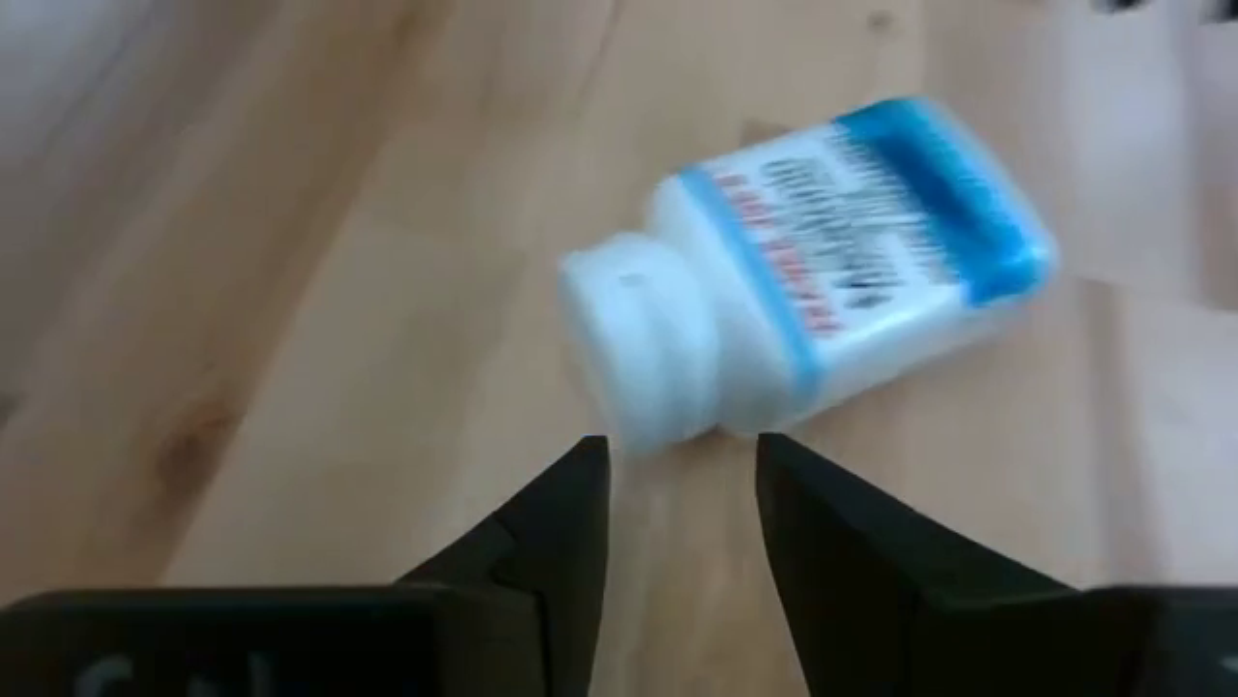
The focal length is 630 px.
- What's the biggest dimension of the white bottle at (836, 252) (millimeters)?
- 84 millimeters.
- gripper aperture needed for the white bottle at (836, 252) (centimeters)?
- Probably around 5 centimeters.
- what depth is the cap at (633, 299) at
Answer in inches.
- Looks like 4 inches.
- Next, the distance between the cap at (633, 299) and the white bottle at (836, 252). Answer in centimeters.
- It comes to 4 centimeters.
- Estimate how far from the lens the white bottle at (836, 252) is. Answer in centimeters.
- I'd estimate 11 centimeters.
